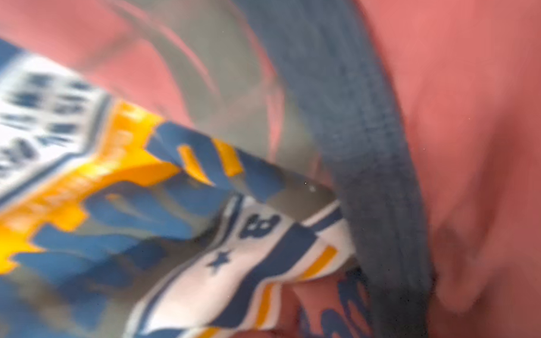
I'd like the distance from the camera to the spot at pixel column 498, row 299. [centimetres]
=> 7.1
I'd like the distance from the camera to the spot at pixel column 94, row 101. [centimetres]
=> 9.7
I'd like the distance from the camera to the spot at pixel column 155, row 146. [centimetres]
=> 11.0
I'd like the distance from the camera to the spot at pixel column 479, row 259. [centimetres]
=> 7.0
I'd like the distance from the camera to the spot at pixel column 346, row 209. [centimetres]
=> 7.9
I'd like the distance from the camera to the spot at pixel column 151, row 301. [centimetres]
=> 10.3
